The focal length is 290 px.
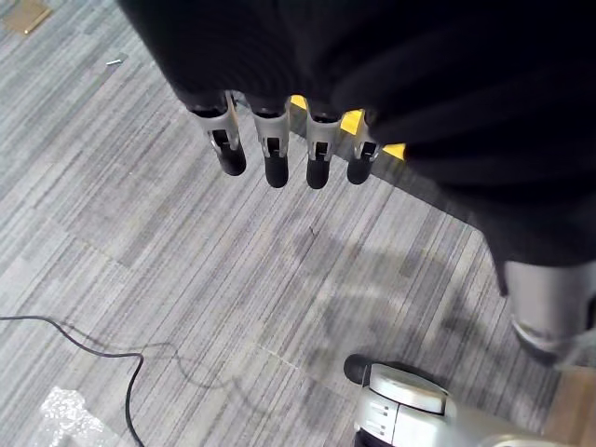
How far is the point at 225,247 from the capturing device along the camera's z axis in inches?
25.43

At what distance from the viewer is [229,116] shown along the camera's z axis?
0.137 m

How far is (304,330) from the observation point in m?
0.605

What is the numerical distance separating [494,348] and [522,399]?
10.6 centimetres

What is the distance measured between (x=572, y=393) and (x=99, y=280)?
38.30 inches

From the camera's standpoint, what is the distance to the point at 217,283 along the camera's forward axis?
0.628 meters

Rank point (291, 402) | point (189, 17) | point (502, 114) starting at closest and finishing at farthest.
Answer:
point (502, 114) < point (189, 17) < point (291, 402)

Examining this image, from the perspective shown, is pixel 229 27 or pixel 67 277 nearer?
pixel 229 27

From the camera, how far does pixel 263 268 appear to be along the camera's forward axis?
63.5 centimetres

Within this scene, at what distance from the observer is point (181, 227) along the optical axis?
0.657m

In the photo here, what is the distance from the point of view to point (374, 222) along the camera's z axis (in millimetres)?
658

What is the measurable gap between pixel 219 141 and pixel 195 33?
0.238 ft

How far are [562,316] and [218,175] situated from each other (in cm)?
68.1

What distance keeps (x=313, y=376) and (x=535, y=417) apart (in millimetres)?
441

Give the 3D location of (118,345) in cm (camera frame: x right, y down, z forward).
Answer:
(-37.2, 21.3, 59.9)

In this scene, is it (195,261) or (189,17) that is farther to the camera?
(195,261)

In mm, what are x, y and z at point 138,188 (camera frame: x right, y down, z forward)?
(-377, -120, 678)

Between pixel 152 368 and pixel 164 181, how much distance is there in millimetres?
407

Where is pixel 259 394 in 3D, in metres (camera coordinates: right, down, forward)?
(-0.083, 0.304, 0.578)

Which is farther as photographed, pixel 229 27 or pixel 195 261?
pixel 195 261

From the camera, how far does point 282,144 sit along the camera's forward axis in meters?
0.169

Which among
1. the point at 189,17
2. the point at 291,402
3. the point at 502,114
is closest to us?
the point at 502,114

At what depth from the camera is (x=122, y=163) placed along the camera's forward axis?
2.269 feet
